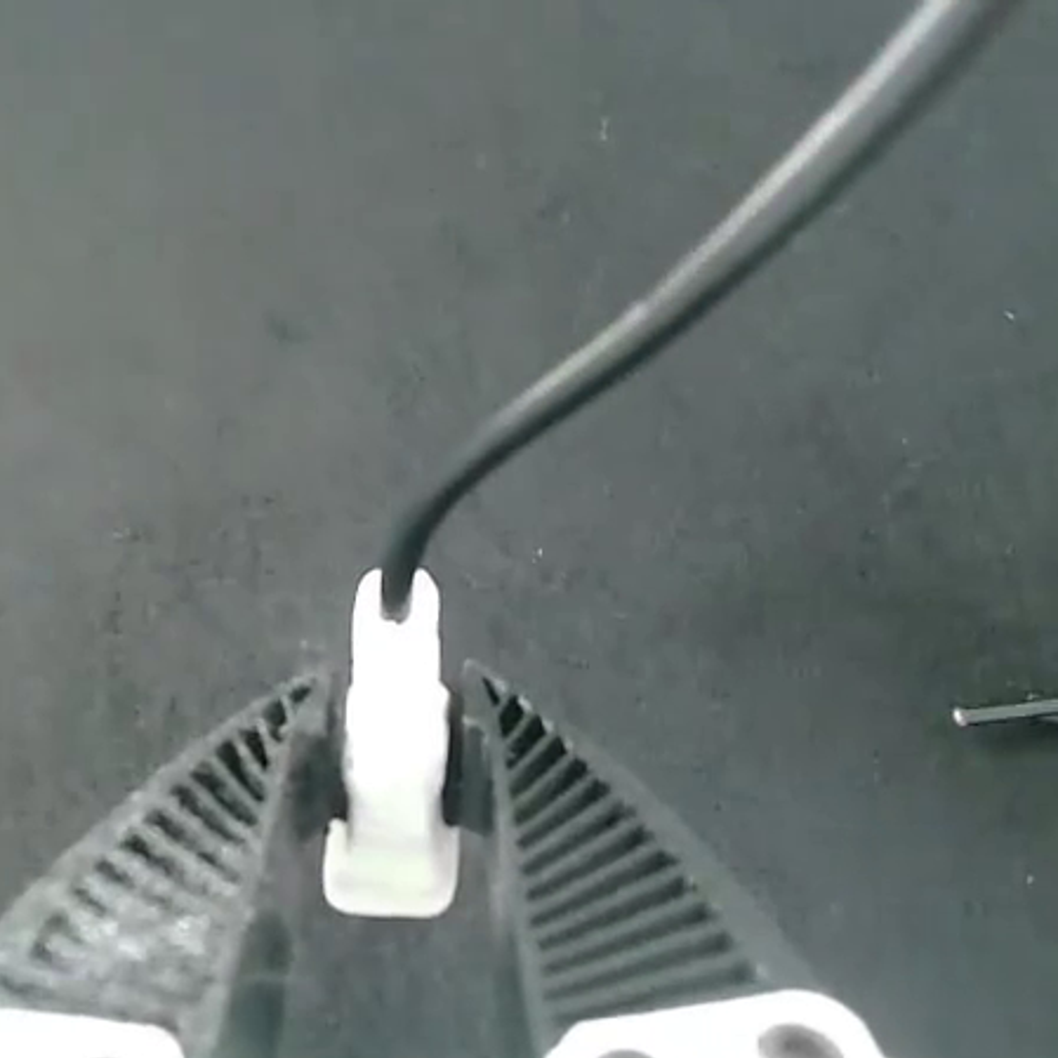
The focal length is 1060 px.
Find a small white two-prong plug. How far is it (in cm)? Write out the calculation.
Position in the image: (387, 792)
Edges: (391, 620), (391, 915)
Size in the image = 915 - 620 = 295 px
True size ≈ 3.7 cm
Distance = focal length · true size / size in the image = 1060 · 3.7 / 295 = 13.3 cm
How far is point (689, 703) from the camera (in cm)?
21.2
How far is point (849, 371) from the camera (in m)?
0.23
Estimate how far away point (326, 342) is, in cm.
25.9
